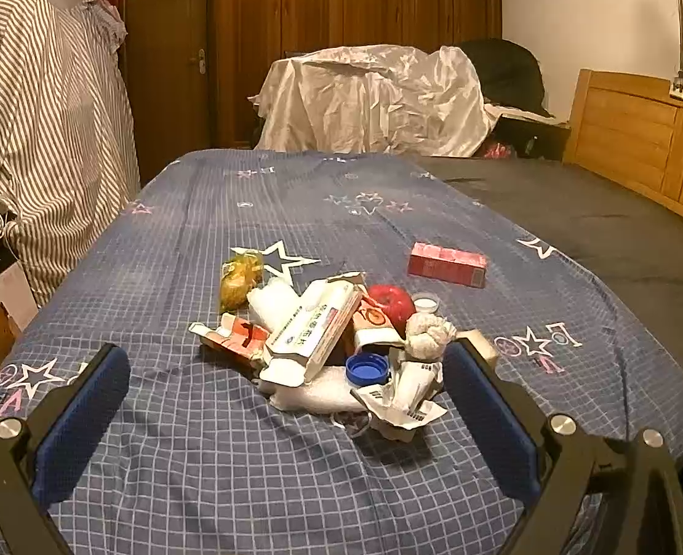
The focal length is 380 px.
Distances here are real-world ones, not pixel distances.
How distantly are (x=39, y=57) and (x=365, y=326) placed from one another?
1.482 m

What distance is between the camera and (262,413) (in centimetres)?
32.2

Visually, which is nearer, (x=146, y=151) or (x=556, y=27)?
(x=556, y=27)

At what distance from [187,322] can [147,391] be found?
12.0 centimetres

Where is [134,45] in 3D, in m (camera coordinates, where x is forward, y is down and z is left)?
(1.977, -1.610, 1.396)

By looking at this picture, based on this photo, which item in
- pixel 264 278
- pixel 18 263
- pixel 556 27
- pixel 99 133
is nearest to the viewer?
pixel 264 278

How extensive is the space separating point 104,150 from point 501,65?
2.110m

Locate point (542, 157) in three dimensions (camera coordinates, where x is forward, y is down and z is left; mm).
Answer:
(1714, -589, -1070)

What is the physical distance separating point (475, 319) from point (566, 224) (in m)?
0.618

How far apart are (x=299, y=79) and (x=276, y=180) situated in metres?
0.762

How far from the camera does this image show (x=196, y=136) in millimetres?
2421

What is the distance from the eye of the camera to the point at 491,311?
0.510m

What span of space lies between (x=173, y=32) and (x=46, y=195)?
1.759 meters

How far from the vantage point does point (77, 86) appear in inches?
46.54

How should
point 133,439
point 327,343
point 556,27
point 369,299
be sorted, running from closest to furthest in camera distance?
point 133,439 < point 327,343 < point 369,299 < point 556,27

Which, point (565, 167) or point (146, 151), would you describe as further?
point (146, 151)

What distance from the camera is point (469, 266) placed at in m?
0.579

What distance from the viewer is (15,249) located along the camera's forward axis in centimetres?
82.4

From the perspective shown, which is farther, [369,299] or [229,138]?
[229,138]

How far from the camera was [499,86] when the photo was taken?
1.712 metres

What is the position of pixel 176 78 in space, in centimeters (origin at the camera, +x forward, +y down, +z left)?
(218.4, -137.7, 111.0)

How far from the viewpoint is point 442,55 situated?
5.920ft

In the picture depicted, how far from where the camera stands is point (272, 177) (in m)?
1.030
